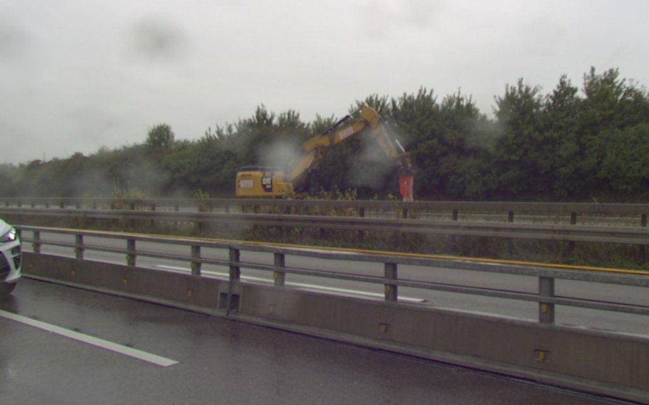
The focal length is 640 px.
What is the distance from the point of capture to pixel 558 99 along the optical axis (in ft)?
125

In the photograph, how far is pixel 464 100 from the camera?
43.2 metres

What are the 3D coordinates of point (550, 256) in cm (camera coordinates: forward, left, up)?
(1241, -445, -104)

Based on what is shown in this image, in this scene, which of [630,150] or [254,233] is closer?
[254,233]

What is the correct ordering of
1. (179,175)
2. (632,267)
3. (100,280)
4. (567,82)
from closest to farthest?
1. (100,280)
2. (632,267)
3. (567,82)
4. (179,175)

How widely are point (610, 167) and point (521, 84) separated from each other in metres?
8.32

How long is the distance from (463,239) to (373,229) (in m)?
2.21

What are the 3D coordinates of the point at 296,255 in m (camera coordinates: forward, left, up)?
(14.04, 0.58, -1.12)

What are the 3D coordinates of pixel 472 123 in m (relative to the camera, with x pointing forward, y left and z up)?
(42.53, -10.01, 5.21)

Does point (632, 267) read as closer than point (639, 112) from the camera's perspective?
Yes

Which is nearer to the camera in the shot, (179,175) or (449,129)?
(449,129)

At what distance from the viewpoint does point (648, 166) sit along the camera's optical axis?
33.4m

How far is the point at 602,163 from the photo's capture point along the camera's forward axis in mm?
35748

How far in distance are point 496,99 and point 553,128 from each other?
4999 mm

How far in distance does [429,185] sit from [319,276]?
33274mm

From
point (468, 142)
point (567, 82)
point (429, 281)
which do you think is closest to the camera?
point (429, 281)

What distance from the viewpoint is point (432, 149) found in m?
42.7

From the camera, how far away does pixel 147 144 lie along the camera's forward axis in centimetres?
6917

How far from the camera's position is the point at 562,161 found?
119 feet

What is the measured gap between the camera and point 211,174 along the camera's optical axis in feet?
190

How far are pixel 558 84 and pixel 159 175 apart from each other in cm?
4055

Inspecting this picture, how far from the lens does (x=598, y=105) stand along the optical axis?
36.0m

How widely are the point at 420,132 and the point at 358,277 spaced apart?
33.5 m
